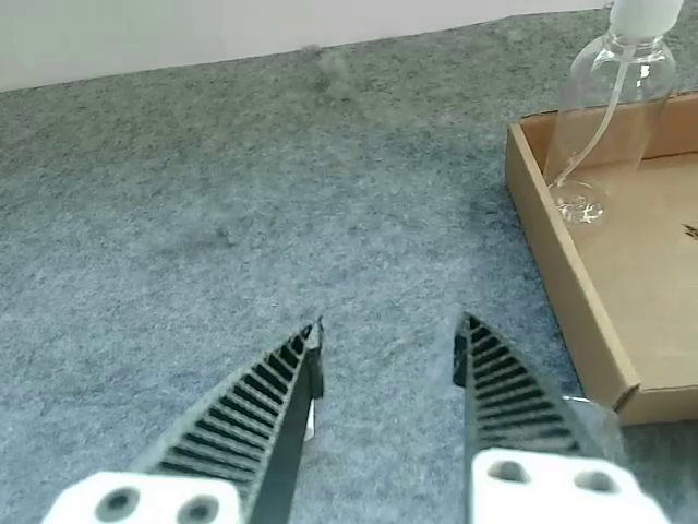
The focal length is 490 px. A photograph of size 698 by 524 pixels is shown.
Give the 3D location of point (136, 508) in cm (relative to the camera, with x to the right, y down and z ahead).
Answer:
(-3.1, 3.6, 7.3)

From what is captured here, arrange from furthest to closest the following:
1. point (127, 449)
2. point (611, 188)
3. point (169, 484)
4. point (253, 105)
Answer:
point (253, 105) > point (611, 188) > point (127, 449) > point (169, 484)

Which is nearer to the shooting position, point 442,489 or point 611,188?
point 442,489

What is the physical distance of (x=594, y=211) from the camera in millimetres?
261

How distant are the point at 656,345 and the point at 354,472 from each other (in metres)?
0.142

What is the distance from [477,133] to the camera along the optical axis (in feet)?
1.044

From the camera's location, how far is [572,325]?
211mm

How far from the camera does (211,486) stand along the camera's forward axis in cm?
7.6

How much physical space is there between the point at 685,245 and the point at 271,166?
238 mm

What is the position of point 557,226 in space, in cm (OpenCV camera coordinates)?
(9.1, -1.5, 21.4)

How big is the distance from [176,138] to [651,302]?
1.014 ft

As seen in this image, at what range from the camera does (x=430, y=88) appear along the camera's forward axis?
353 mm

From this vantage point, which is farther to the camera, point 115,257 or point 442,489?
point 115,257

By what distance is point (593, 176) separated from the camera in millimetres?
244

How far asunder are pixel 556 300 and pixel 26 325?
0.272 metres

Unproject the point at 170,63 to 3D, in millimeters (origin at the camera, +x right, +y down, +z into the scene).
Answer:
(-147, -164, 411)

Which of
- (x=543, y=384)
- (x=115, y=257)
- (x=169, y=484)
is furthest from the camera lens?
(x=115, y=257)

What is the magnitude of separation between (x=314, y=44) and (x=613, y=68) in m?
0.266

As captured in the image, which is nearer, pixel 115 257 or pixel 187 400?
pixel 187 400

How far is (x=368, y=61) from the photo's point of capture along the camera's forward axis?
38.2cm

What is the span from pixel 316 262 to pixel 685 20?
34.3 cm

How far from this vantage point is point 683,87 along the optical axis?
12.69 inches

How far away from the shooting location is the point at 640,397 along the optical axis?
17.4cm
